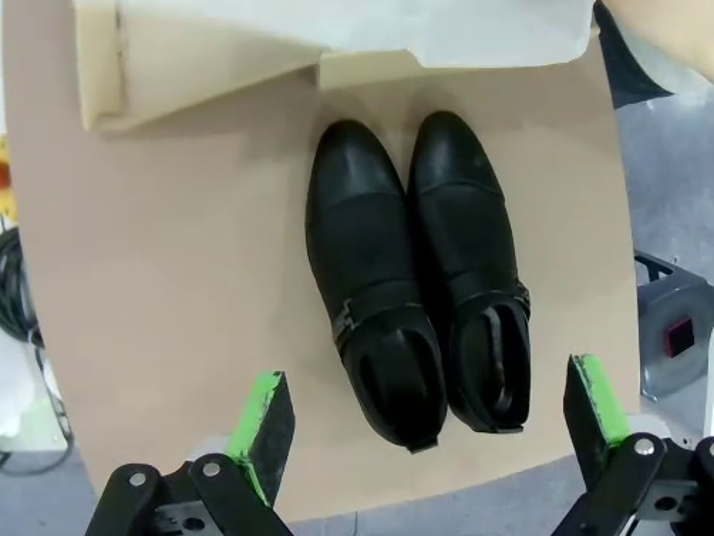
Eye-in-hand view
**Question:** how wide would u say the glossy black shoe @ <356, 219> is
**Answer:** about 7.0 centimetres

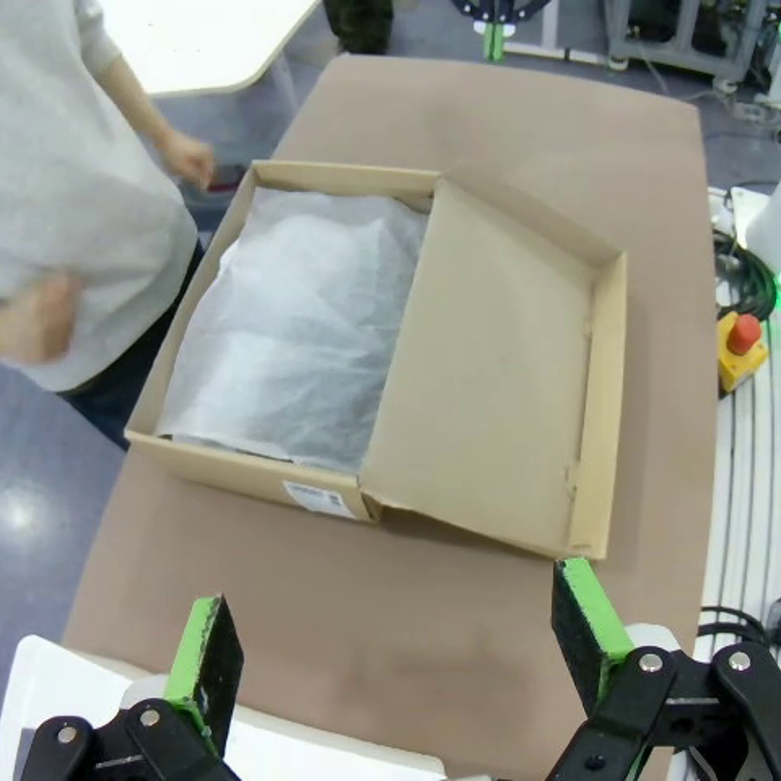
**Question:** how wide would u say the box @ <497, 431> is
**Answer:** about 44.2 centimetres

